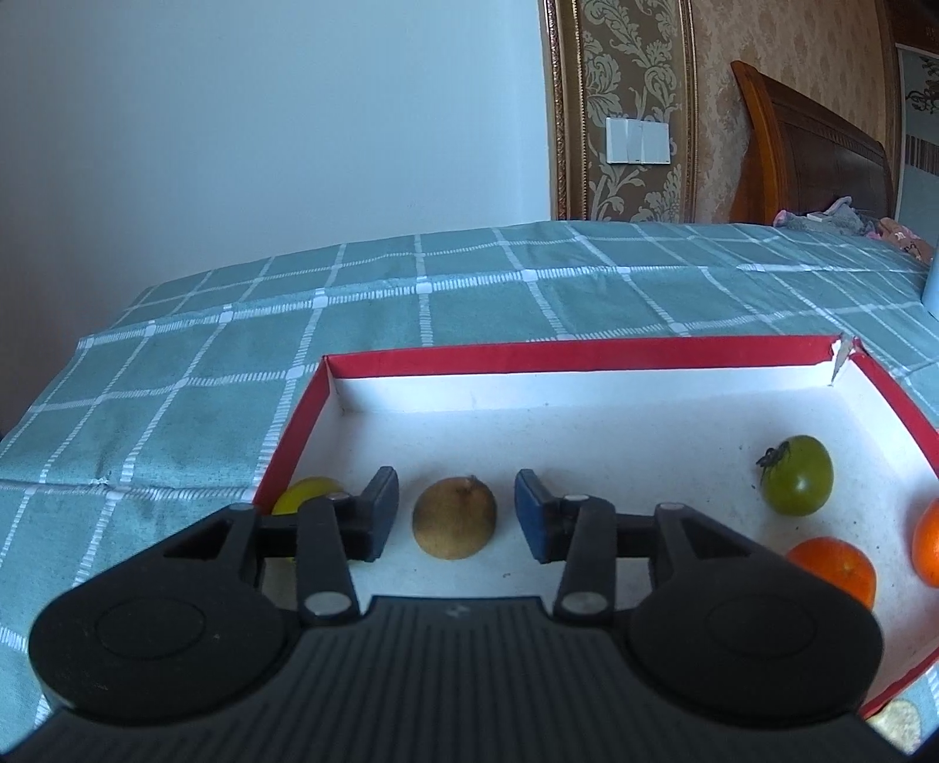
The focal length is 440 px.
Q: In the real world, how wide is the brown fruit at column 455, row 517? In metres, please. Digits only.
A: 0.030
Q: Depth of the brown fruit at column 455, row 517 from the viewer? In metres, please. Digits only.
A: 0.142
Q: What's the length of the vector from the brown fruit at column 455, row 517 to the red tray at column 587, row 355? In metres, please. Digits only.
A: 0.110
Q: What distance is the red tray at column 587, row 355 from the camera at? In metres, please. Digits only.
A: 0.210
